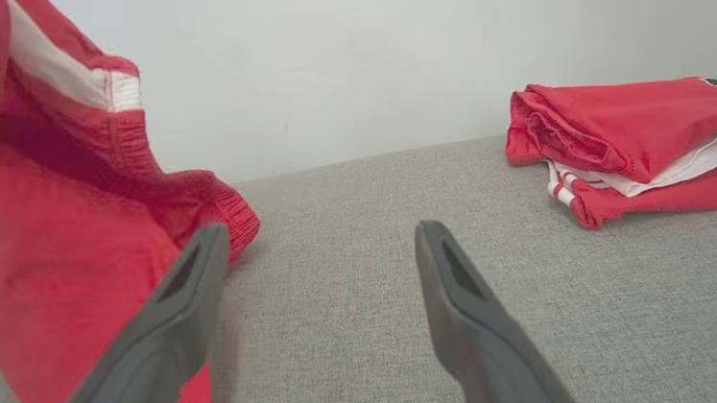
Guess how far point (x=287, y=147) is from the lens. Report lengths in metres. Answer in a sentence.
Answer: From where the picture was taken, point (x=287, y=147) is about 0.60 m away.
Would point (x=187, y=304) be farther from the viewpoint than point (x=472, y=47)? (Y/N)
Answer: N.
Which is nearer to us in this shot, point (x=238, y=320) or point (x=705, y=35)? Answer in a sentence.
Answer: Depth-wise, of point (x=238, y=320) and point (x=705, y=35), the nearer is point (x=238, y=320).
